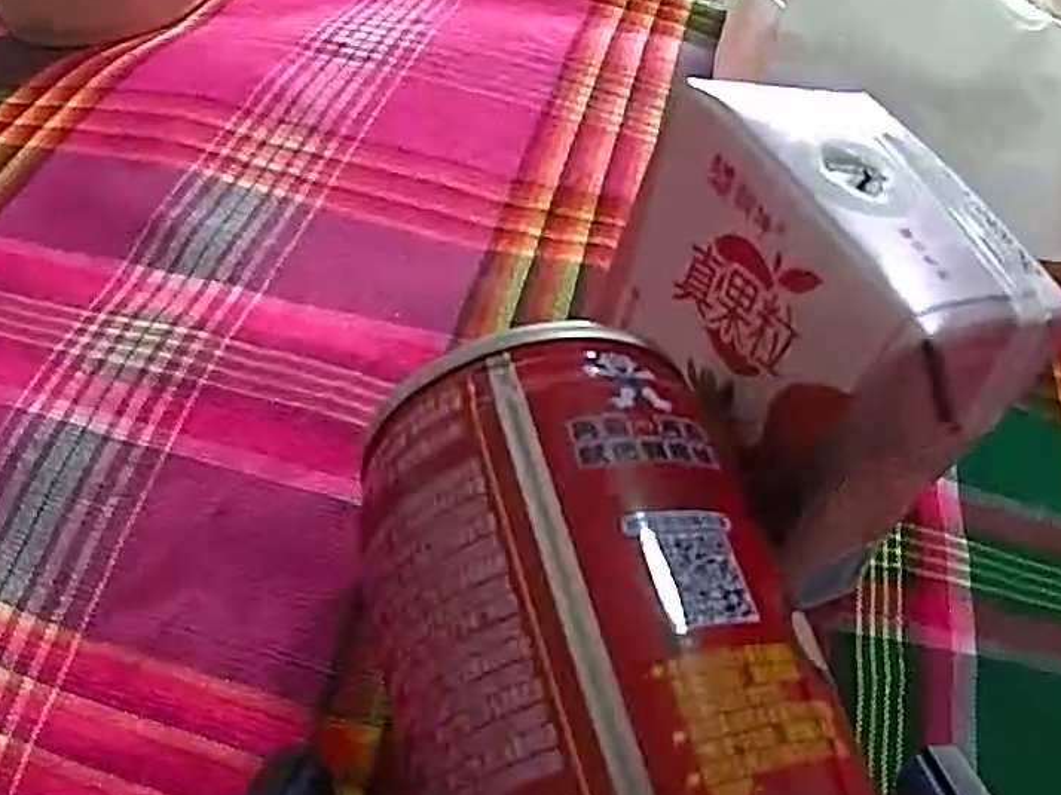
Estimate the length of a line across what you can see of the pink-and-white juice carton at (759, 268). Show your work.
Actual size ≈ 5.5 cm
Endpoints: (651, 162), (954, 460)
Size in the image = √((954 − 651)² + (460 − 162)²) = 425 px
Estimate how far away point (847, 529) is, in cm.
12.3
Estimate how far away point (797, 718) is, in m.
0.09
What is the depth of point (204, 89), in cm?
19.7
